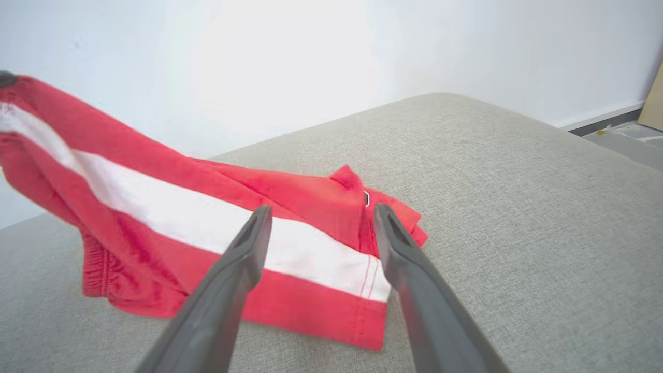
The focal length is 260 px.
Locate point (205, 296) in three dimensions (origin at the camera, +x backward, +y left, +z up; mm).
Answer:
(-68, 34, -24)

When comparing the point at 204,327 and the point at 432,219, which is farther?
the point at 432,219

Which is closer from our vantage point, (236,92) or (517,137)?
(517,137)

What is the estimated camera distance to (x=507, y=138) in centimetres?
29.5

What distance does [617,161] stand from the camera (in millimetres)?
232

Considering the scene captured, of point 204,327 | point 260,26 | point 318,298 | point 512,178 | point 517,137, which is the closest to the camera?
point 204,327

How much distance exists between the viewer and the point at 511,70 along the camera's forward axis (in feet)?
2.129

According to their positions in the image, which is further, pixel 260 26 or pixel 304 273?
pixel 260 26

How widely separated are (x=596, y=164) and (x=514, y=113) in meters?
0.158

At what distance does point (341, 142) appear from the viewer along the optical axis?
14.41 inches

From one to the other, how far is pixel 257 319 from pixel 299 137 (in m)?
0.312

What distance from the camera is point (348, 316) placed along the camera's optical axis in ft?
0.580

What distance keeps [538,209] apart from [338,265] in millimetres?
169

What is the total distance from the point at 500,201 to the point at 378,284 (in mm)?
131

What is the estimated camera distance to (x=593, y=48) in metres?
0.638

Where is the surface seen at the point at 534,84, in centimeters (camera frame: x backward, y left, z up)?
(-67.6, -55.2, 33.5)

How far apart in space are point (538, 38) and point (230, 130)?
804mm

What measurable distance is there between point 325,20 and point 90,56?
1.614 feet

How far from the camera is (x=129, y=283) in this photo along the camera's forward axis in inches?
8.20

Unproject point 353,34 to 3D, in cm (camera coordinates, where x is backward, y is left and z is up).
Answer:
(-55.9, -4.6, 38.3)

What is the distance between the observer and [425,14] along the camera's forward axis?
0.557 meters

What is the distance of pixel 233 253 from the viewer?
0.277 ft

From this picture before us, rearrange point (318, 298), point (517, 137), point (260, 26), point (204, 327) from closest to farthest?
point (204, 327) → point (318, 298) → point (517, 137) → point (260, 26)
